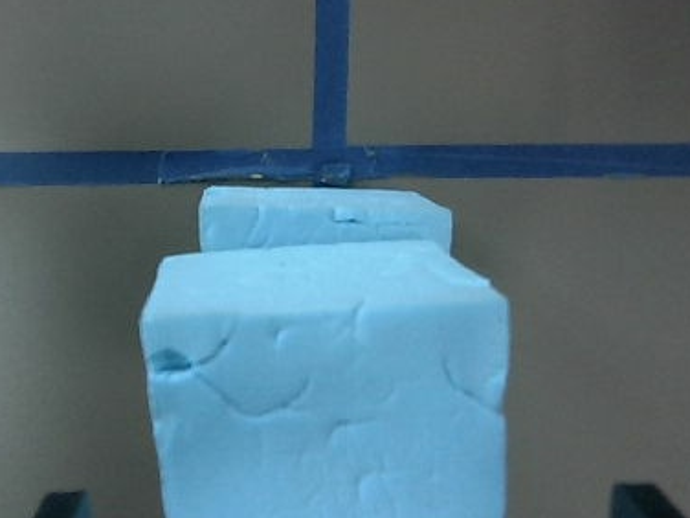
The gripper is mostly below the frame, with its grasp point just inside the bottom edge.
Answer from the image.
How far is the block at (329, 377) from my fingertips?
2.4cm.
